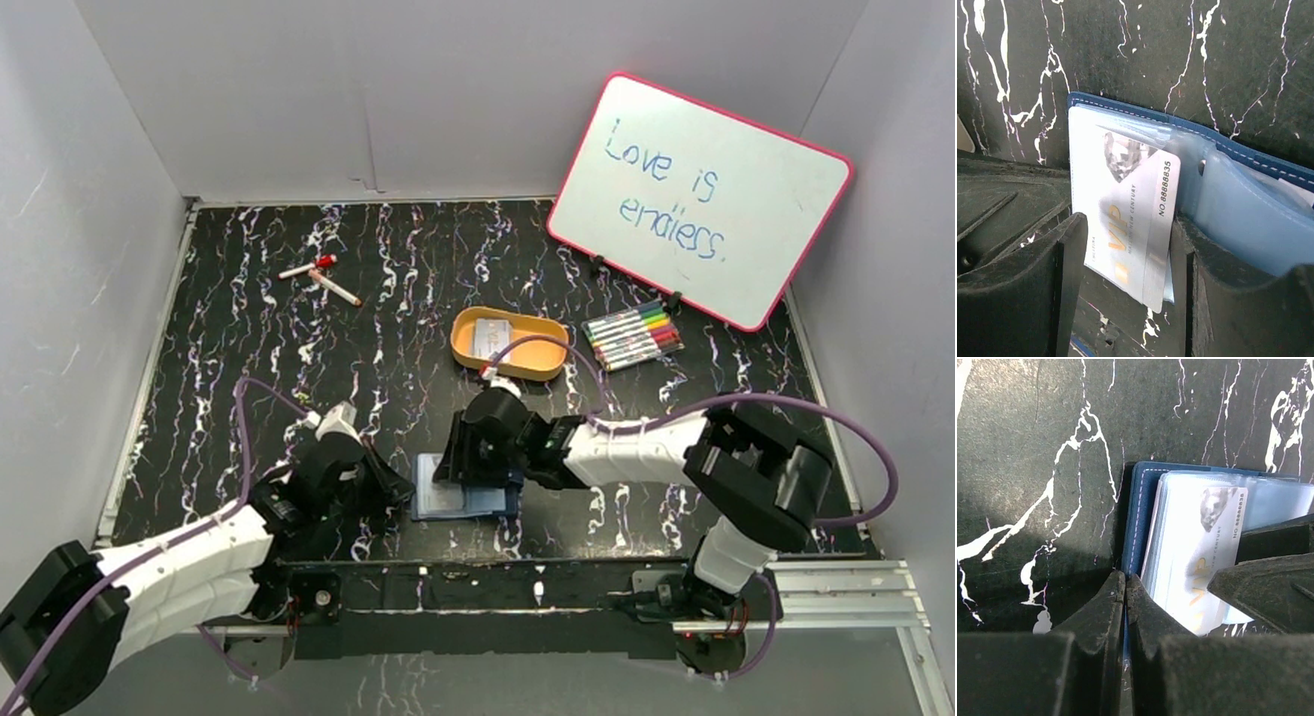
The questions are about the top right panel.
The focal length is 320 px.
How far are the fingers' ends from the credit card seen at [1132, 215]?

0.4cm

